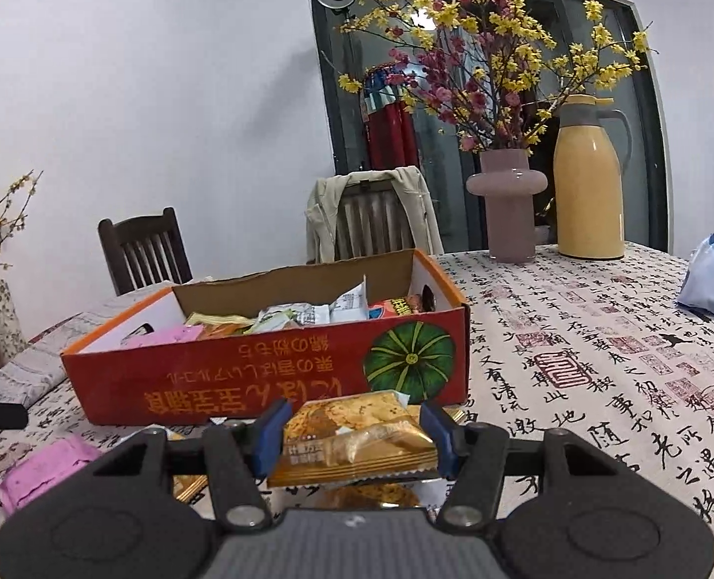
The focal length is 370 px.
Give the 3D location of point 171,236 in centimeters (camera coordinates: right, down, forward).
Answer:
(-68.9, -20.7, 125.0)

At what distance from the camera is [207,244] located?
1.564 m

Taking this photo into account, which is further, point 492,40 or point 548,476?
point 492,40

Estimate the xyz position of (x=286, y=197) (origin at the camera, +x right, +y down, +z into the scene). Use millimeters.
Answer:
(-383, -511, 1968)

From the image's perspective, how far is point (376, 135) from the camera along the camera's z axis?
1.516 metres

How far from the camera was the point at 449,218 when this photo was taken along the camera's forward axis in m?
2.214

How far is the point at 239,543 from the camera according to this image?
45mm

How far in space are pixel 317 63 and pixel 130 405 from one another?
2.175 metres

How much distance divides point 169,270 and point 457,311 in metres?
1.245

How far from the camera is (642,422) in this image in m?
0.170

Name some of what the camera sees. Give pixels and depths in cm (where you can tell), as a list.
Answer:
- golden-brown foil cracker packet (355, 434): 12.6 cm
- white-and-blue snack bag (712, 281)
- bench (603, 360): 25.1 cm
- mustard-yellow thermos jug (588, 181): 54.8 cm

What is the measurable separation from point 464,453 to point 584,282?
484 millimetres

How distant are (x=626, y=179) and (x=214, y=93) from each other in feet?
8.941

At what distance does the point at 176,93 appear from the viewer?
1341mm

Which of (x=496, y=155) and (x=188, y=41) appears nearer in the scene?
(x=496, y=155)

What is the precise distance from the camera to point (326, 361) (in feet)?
0.741

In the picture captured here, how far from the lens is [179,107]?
1368 millimetres

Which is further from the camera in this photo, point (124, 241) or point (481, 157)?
point (124, 241)
